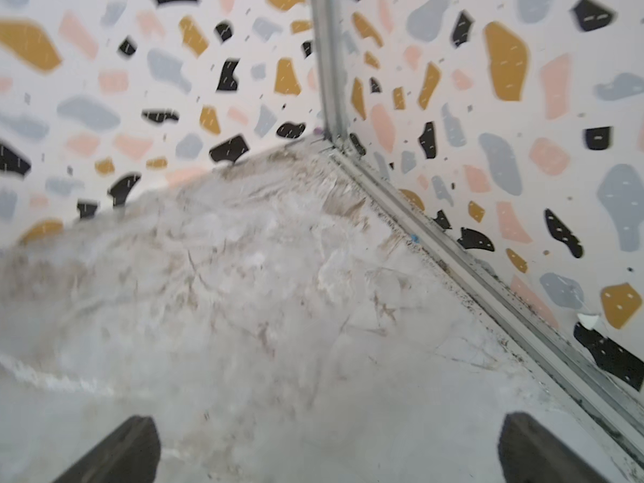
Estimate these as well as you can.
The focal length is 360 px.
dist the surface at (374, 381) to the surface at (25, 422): 0.274m.
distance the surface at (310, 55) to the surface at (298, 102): 0.066m.
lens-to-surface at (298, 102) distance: 0.561m.
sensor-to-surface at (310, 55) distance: 0.532m.
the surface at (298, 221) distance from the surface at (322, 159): 0.119m.
